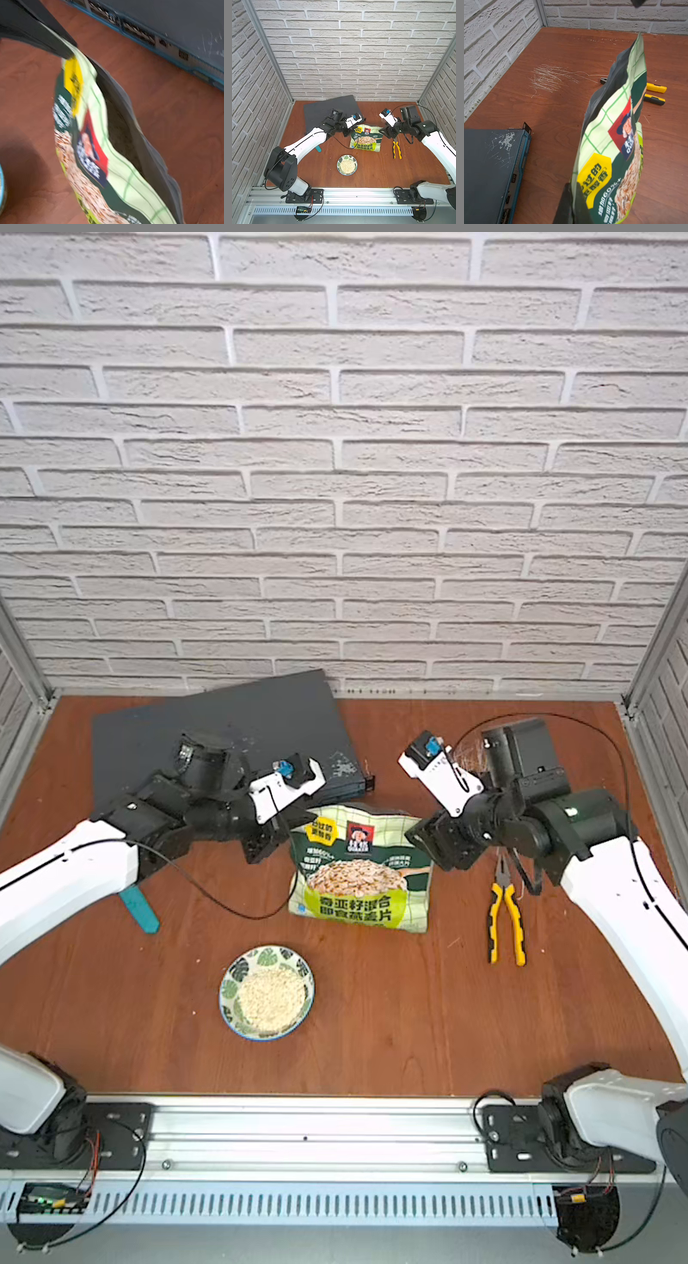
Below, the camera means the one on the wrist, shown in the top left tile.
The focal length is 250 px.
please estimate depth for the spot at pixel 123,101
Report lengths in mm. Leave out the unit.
156
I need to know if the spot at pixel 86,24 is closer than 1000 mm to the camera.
yes
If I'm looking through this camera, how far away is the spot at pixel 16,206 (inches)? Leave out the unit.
14.1
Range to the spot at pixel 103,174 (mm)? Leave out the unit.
152
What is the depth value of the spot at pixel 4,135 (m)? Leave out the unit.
0.404
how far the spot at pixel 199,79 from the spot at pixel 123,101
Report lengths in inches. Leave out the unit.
10.2
